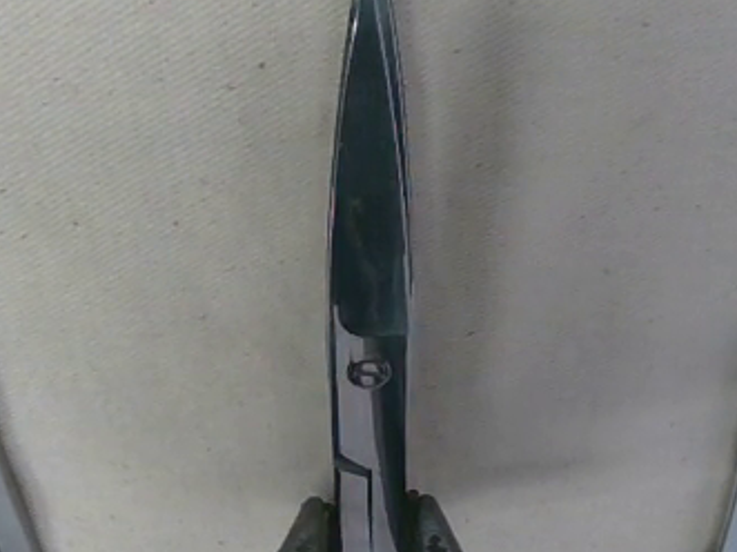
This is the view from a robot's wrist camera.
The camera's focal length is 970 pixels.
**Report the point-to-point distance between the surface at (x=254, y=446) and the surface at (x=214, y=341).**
Around 0.020 meters

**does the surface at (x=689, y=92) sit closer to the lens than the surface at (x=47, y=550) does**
Yes

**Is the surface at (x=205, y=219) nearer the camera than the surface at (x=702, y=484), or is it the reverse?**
The surface at (x=205, y=219)

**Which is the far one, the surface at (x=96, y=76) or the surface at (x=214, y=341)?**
The surface at (x=214, y=341)

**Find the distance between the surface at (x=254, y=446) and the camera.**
Around 0.140 meters

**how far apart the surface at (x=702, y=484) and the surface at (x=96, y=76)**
Around 0.109 meters

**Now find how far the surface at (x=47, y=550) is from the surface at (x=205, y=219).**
Around 0.066 meters

